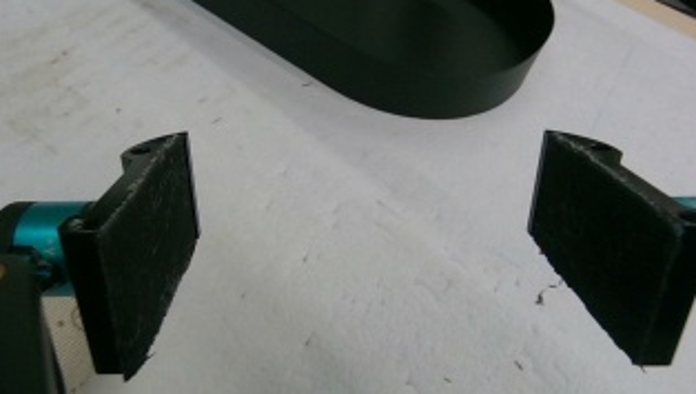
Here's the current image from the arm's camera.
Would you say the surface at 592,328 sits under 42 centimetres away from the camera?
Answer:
yes
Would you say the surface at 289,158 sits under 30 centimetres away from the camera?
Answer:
yes
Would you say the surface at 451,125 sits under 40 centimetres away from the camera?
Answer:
yes
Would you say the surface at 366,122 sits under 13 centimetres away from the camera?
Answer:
no
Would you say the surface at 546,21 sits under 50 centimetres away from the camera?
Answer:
yes
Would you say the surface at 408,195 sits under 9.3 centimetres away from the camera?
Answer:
no
